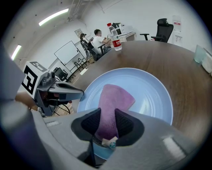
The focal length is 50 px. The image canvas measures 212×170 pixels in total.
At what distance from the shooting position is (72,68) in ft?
8.864

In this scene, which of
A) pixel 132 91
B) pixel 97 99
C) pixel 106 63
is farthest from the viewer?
pixel 106 63

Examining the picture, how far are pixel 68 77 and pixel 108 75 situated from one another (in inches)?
139.48

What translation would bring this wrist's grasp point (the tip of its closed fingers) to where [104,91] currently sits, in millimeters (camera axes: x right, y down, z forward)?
(0, -34, 19)

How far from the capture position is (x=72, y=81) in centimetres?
250.5

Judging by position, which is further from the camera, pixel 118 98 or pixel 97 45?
pixel 97 45

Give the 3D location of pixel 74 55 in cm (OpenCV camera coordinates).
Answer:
(-199.7, -172.2, 252.6)

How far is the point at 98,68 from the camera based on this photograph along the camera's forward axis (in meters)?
0.324

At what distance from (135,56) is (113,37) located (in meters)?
0.230

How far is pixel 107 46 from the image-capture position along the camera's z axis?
5.814 feet

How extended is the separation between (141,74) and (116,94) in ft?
0.326

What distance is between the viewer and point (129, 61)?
234 mm

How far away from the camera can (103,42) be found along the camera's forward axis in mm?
1341

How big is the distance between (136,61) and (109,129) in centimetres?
27.9

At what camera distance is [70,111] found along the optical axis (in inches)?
48.86

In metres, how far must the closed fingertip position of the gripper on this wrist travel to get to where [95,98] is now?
0.076

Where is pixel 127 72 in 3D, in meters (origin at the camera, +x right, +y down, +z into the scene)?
(0.074, -0.038, 0.164)

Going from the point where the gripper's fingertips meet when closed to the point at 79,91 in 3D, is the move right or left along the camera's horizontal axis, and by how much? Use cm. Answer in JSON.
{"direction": "left", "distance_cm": 8.4}

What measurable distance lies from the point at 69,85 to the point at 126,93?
190 millimetres

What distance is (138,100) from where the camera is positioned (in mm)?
116

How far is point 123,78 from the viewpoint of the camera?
0.568 ft

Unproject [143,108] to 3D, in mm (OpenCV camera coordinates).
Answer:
(91, 60, 100)

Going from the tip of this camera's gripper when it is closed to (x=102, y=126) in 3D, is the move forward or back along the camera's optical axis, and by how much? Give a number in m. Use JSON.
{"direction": "back", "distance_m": 0.019}

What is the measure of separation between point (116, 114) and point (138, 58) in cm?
27.9

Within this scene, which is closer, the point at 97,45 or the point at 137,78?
the point at 137,78

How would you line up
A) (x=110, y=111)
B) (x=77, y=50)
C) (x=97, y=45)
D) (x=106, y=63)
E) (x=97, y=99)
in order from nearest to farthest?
1. (x=110, y=111)
2. (x=97, y=99)
3. (x=106, y=63)
4. (x=97, y=45)
5. (x=77, y=50)

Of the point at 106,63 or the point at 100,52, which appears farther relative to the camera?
the point at 100,52
